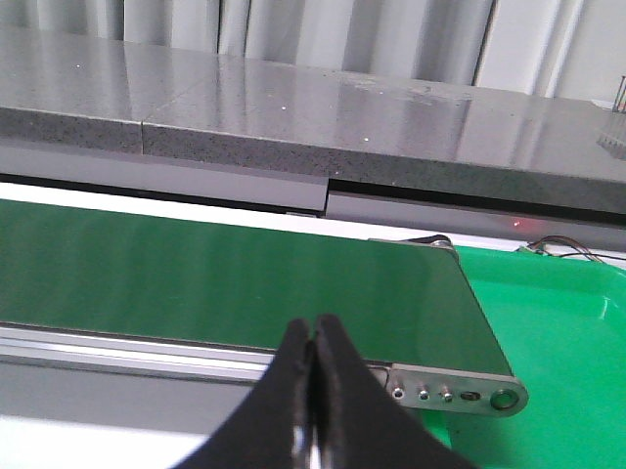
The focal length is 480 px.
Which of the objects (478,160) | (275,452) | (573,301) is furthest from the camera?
(478,160)

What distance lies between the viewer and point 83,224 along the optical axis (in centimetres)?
38.4

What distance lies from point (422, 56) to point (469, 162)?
577mm

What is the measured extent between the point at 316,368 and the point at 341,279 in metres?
0.27

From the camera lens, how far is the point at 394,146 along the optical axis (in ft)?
1.97

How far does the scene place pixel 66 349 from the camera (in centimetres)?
27.6

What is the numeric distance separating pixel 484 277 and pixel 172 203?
0.37 meters

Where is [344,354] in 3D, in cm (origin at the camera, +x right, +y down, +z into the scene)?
(0.7, 2.5, 9.3)

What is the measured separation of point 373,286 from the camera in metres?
0.35

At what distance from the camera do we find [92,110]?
571 mm

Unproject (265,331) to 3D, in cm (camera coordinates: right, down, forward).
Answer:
(-2.7, 6.6, 29.1)

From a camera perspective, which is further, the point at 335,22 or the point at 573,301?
the point at 335,22

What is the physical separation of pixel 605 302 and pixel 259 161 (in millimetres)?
400

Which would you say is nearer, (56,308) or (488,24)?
(56,308)

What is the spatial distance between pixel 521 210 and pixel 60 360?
534 millimetres

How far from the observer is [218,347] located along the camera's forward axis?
27.6 centimetres

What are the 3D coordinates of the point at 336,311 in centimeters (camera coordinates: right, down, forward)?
(1.8, 5.8, 31.9)

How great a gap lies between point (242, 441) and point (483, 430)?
0.32 m

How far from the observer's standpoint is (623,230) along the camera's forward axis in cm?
60.7

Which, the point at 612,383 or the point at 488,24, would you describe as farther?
the point at 488,24

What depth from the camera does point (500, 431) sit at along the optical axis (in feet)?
1.10

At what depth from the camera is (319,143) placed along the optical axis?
0.57m

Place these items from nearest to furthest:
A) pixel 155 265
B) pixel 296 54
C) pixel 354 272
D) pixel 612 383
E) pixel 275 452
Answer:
pixel 275 452
pixel 155 265
pixel 354 272
pixel 612 383
pixel 296 54
